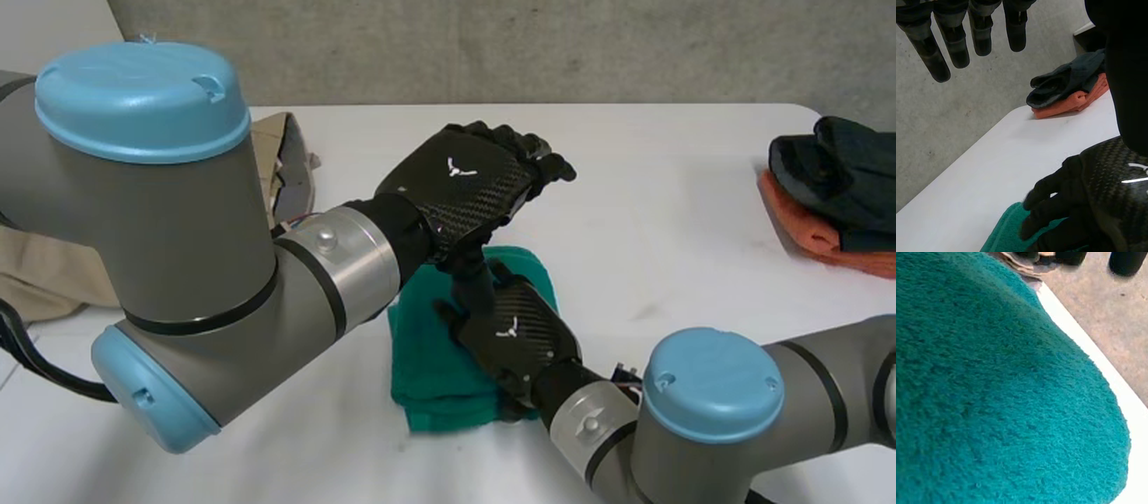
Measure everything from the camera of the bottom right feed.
Operator: From the camera, how far is point column 1073, row 332?
Robot: I'd say 0.697 meters.
Operator: I'd like the distance from the camera to point column 1119, row 285.
Robot: 0.728 meters or so.
Operator: Could you estimate how far point column 1065, row 296 is from the camera?
Robot: Somewhere near 0.787 meters.
Operator: How far is point column 1093, row 289 from where the picture was taken?
Robot: Looks like 0.755 meters.
